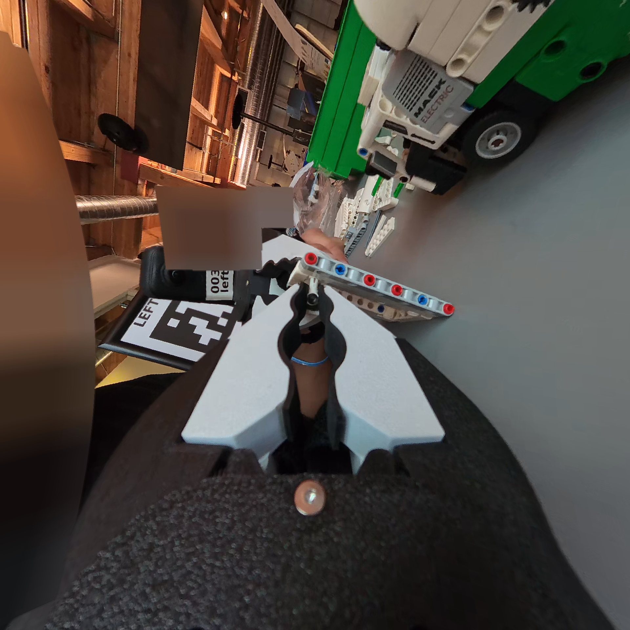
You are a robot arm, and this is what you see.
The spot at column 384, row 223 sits twenty-nine centimetres from the camera.
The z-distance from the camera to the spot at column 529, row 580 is four centimetres.
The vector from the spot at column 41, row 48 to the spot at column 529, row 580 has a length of four hundred thirty centimetres.
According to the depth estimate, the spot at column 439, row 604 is four centimetres from the camera.
